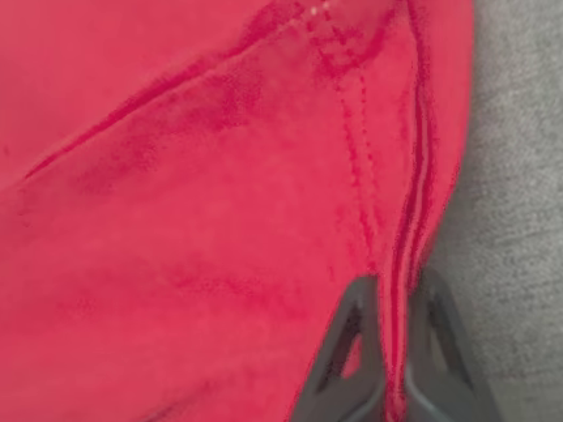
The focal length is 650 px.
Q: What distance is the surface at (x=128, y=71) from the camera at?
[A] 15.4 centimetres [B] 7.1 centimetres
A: [A] 15.4 centimetres
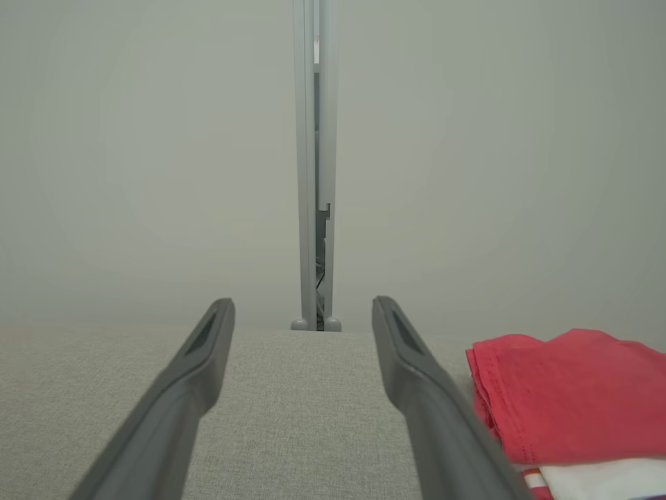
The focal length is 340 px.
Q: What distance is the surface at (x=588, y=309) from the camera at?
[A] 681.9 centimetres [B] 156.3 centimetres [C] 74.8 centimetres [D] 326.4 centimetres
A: [C] 74.8 centimetres
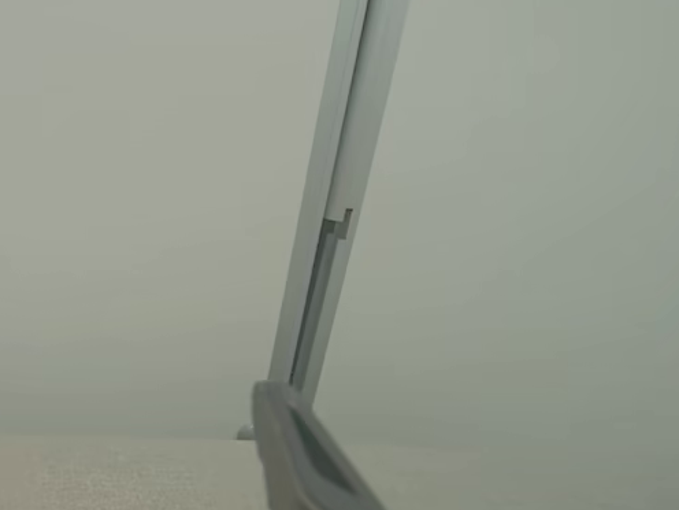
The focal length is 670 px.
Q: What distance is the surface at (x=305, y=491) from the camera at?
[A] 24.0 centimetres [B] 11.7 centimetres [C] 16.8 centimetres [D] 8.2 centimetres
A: [D] 8.2 centimetres
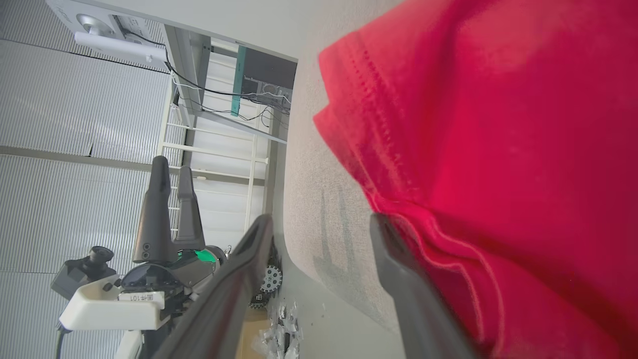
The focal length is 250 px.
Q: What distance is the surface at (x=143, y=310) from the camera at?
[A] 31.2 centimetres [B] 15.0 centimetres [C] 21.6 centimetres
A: [B] 15.0 centimetres
